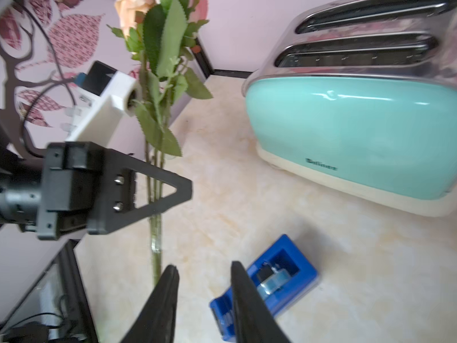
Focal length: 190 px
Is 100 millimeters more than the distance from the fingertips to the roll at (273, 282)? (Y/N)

N

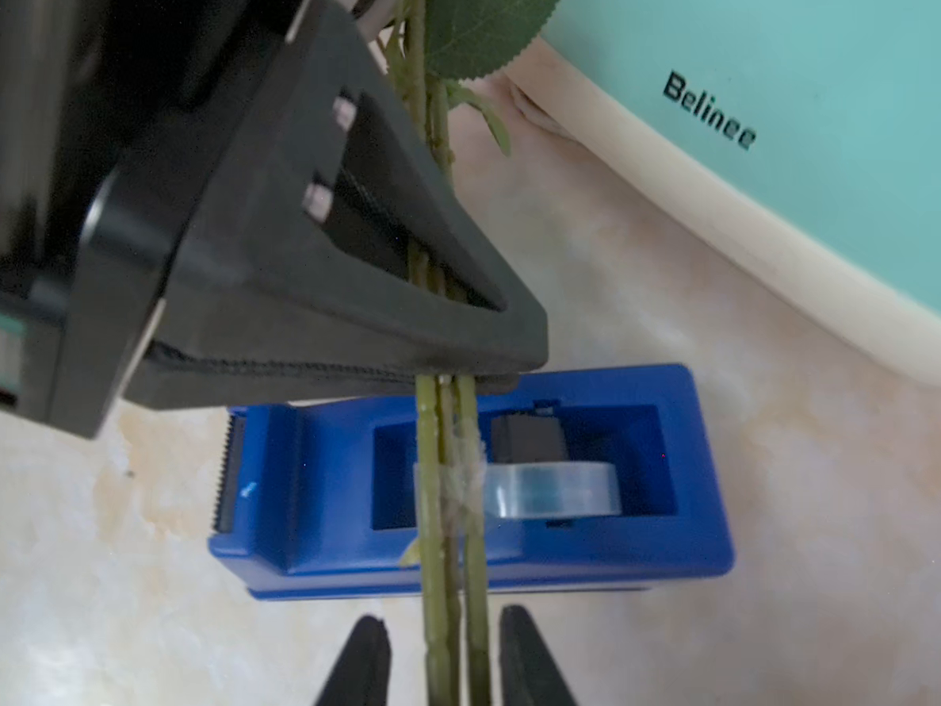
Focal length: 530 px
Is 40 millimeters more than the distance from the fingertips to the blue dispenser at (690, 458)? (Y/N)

N

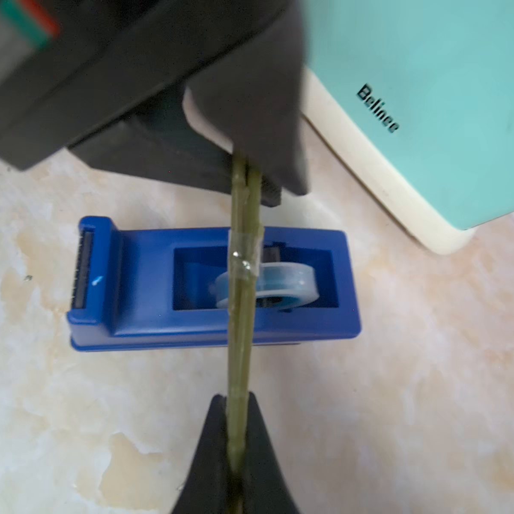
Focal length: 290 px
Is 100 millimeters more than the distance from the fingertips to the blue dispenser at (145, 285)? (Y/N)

Y

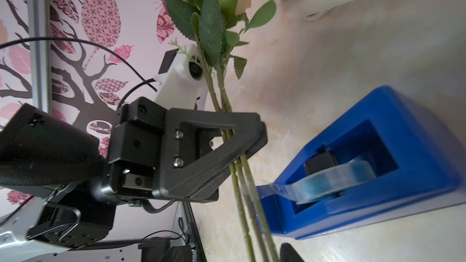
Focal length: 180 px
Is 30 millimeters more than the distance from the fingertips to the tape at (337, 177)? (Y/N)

N

